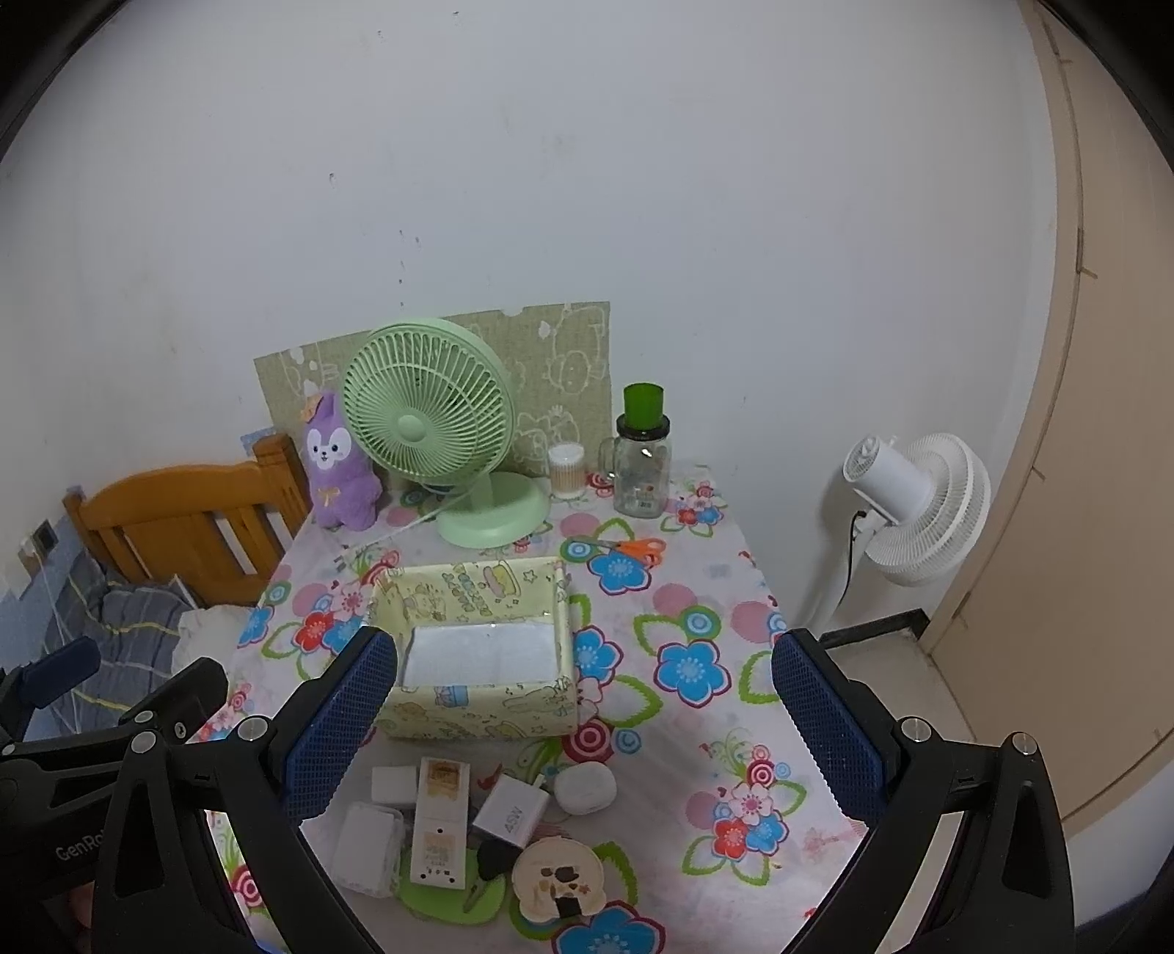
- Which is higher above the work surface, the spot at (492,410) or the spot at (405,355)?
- The spot at (405,355)
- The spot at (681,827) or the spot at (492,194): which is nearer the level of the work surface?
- The spot at (681,827)
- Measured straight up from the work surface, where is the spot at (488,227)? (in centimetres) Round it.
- Around 41 cm
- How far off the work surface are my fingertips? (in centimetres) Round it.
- Around 30 cm
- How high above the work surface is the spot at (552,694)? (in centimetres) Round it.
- Around 9 cm
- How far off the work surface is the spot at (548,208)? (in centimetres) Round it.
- Around 43 cm
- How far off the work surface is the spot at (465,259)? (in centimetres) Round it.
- Around 37 cm
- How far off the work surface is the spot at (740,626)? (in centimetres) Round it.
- Around 0 cm
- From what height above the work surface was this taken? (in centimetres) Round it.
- Around 41 cm
